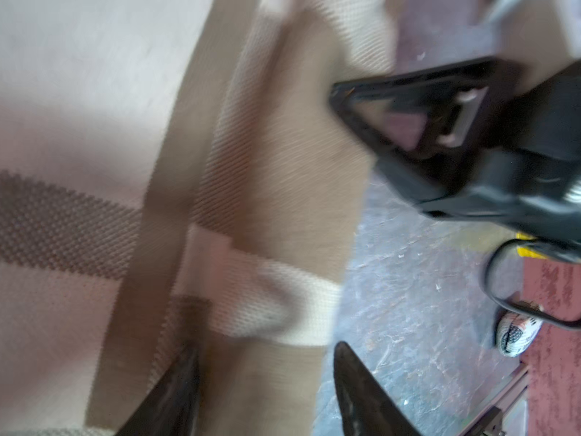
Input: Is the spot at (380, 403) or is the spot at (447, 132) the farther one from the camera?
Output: spot at (447, 132)
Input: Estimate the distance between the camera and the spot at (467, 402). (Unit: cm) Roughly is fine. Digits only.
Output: 39
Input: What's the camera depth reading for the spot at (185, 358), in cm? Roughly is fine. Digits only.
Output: 8
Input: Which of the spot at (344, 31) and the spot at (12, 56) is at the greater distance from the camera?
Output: spot at (344, 31)
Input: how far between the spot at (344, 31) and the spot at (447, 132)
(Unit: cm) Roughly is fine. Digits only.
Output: 8
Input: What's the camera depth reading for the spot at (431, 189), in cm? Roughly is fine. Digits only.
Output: 13
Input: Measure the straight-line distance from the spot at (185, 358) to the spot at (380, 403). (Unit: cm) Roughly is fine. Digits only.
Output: 6
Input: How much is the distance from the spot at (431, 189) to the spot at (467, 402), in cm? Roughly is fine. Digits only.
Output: 41
